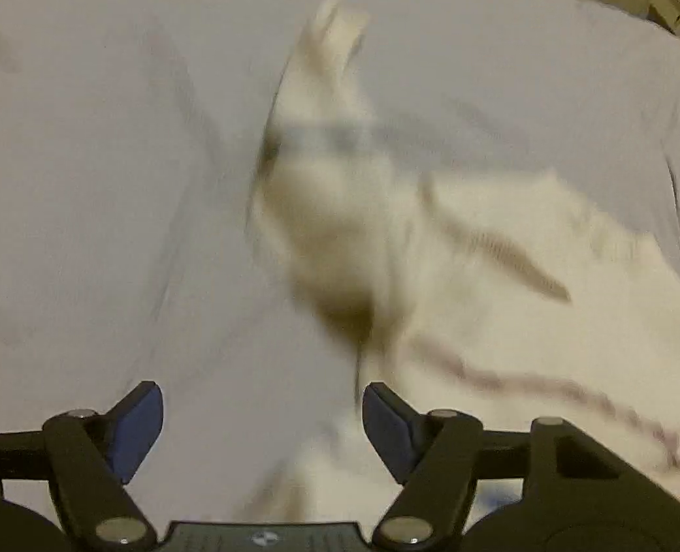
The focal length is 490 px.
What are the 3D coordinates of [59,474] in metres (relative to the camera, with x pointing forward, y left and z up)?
(0.069, 0.046, -0.034)

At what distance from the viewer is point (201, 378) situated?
11.37 inches

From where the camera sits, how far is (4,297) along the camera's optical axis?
0.268 meters

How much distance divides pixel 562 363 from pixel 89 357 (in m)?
0.364

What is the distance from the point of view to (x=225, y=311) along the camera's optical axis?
1.029ft

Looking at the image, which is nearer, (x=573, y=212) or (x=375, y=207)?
(x=375, y=207)

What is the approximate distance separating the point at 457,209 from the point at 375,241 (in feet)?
0.317

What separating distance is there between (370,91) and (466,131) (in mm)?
107

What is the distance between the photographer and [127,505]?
6.4 centimetres

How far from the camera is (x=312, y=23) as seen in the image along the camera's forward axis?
1.612ft

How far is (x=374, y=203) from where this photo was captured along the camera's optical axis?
397 mm

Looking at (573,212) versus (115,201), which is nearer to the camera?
(115,201)

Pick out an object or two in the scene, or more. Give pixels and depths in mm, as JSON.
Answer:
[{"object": "grey bed sheet", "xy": [13, 184], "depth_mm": 304}, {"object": "cream-white garment", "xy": [503, 301], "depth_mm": 395}]

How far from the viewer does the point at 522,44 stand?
0.635m

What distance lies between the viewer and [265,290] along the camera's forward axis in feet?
1.082

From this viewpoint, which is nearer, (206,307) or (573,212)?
(206,307)

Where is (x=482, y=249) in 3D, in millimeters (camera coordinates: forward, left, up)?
(413, -124, 23)
